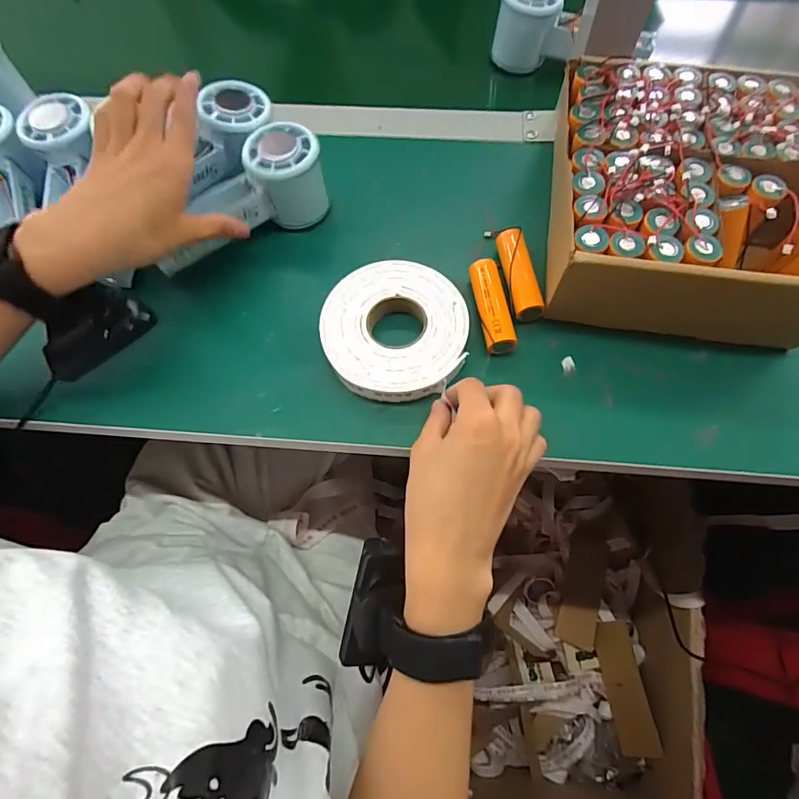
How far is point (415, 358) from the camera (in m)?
0.329
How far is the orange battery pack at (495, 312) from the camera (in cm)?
34.4
